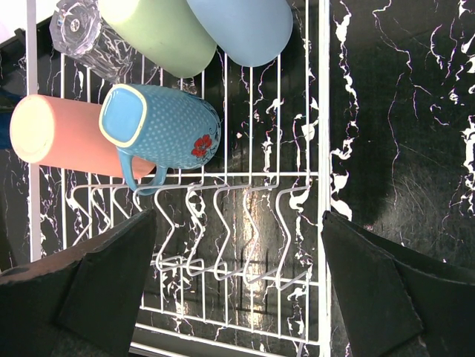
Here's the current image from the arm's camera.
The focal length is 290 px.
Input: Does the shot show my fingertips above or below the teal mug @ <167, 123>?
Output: The fingertips appear below the teal mug @ <167, 123> in the shot.
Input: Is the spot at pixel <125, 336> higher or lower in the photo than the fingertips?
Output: In the photo, the spot at pixel <125, 336> appears lower than the fingertips.
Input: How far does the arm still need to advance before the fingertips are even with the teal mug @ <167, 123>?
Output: The approach depth from the fingertips to the teal mug @ <167, 123> is about 4.6 inches.
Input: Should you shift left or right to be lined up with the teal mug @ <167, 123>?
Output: To center on the teal mug @ <167, 123>, the arm must translate left.
